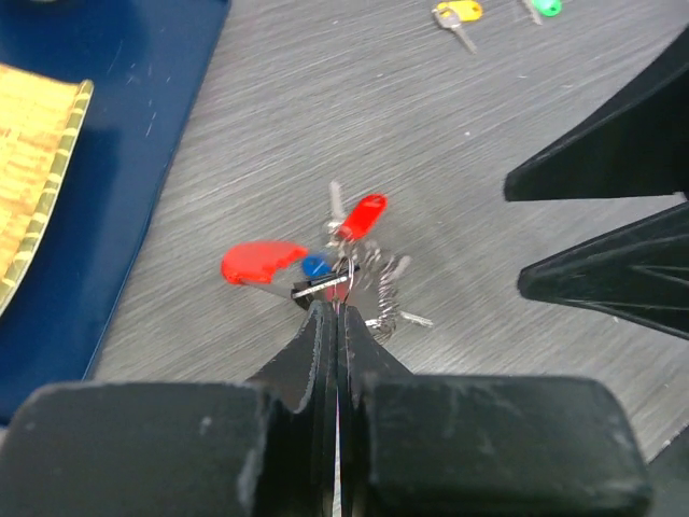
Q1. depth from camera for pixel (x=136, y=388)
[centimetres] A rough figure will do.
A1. around 3 cm

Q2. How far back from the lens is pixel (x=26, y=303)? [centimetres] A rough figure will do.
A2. around 26 cm

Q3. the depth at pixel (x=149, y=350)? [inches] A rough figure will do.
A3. around 10 in

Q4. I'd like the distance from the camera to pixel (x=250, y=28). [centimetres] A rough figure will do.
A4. around 35 cm

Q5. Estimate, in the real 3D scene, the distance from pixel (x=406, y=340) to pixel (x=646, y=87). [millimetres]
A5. around 200 mm

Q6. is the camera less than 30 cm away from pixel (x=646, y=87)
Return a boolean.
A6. true

